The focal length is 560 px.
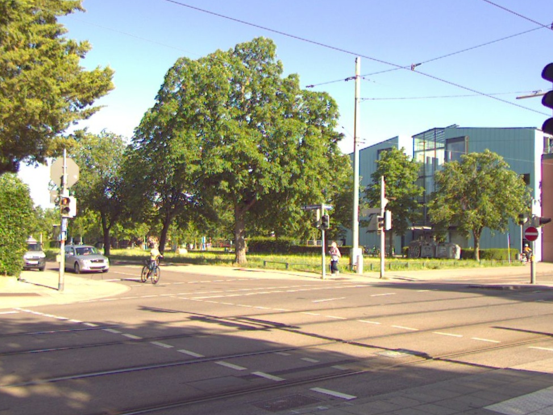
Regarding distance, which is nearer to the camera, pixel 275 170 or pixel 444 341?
pixel 444 341

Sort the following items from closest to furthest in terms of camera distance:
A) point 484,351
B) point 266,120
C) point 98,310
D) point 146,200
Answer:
point 484,351, point 98,310, point 266,120, point 146,200

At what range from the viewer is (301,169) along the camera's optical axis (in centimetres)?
2979

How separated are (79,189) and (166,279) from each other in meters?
28.9

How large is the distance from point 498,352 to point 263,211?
2603 centimetres

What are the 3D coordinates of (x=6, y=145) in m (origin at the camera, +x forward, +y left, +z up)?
(16.62, 8.46, 1.91)

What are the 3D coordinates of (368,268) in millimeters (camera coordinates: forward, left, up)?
(32219, -4979, -3289)

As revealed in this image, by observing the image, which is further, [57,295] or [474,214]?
[474,214]

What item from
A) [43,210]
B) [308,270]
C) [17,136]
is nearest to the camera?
[17,136]

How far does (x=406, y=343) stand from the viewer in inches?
327

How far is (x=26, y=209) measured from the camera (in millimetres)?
17884

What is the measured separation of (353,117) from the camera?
3286cm

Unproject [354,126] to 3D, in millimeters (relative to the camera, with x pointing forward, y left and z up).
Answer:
(32849, -4230, 4365)

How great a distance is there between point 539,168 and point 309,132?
126 ft

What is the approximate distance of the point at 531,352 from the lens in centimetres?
803

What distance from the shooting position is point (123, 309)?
36.7ft

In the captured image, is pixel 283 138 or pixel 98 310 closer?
pixel 98 310

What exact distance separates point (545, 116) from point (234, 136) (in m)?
24.9

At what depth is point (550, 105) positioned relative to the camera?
21.2ft

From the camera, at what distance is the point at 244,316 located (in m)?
10.4

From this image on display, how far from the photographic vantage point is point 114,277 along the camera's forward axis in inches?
918

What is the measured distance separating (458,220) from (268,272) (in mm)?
25415

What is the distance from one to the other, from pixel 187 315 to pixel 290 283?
423 inches
